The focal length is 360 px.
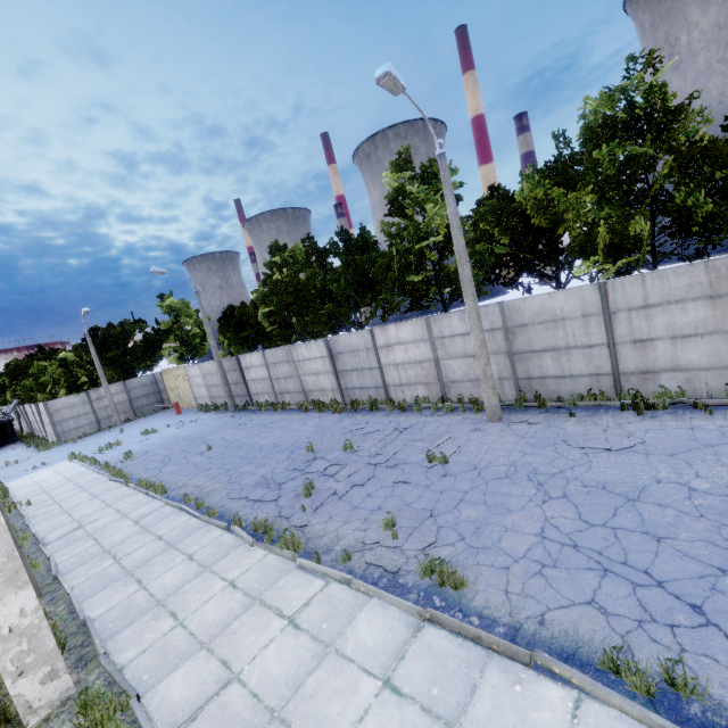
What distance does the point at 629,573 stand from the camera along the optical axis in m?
5.28

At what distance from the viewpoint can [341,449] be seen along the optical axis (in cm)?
1306

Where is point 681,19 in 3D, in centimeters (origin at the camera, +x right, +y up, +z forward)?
(4646, 5028, 5319)

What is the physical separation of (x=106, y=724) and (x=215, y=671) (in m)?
1.40

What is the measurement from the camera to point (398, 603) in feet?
18.5

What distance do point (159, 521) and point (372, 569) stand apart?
7.66 meters

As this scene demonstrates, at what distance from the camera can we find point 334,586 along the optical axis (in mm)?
6496

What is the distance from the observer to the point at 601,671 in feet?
13.6

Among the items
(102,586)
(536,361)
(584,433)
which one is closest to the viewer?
(102,586)

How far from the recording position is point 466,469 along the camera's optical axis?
9453 mm

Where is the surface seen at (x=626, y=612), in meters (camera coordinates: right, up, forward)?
(3.41, -3.23, 4.73)

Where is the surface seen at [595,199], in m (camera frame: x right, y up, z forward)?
(8.61, 6.11, 13.53)

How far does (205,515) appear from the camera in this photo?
10.6 meters

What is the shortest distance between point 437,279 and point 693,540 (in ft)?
44.2

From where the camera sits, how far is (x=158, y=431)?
2527 centimetres

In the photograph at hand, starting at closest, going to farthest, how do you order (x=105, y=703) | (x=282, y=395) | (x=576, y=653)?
(x=576, y=653), (x=105, y=703), (x=282, y=395)

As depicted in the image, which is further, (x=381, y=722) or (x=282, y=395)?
(x=282, y=395)

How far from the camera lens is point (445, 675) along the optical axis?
178 inches

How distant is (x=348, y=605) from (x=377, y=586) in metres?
0.57

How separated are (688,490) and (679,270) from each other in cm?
597

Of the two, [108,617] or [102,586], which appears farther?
[102,586]

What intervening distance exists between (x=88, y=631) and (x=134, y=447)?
17463 millimetres

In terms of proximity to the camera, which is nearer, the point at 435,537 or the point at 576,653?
the point at 576,653
